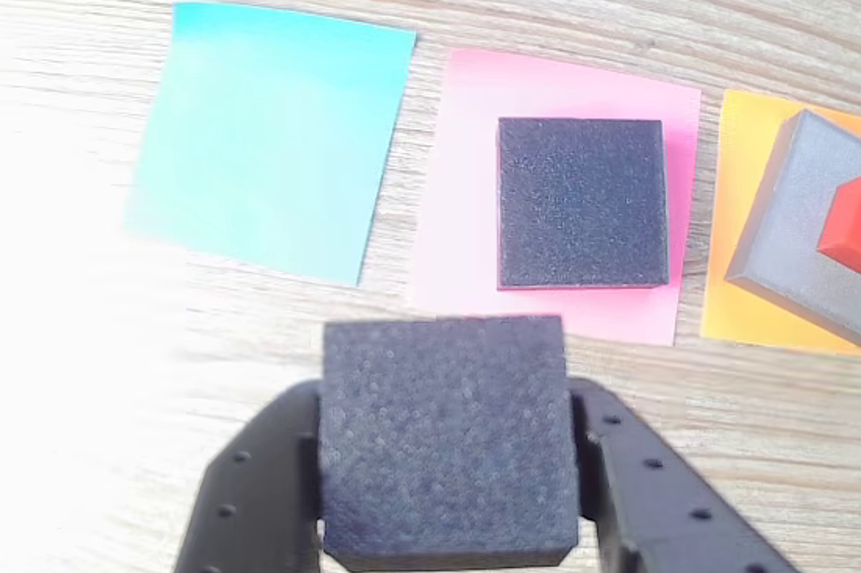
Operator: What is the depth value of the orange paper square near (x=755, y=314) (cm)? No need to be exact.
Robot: 29 centimetres.
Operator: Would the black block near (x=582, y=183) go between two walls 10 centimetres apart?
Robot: Yes.
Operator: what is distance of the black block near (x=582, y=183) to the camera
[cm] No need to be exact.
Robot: 28 centimetres.
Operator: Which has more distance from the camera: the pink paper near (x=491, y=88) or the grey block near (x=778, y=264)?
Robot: The pink paper.
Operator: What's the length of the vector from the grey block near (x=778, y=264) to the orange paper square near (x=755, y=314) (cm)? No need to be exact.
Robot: 3 centimetres.
